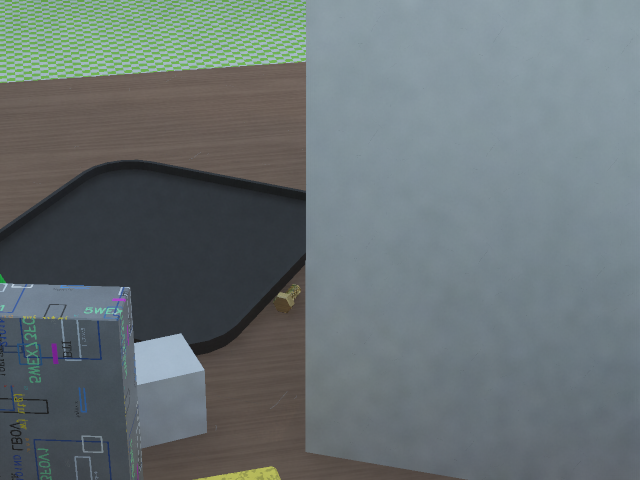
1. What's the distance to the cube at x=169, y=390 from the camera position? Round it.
Around 94 centimeters
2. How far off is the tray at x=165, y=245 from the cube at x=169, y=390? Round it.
Around 30 centimeters
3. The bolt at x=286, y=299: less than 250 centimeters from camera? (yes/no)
Yes
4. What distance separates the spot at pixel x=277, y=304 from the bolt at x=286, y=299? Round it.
Around 1 centimeter
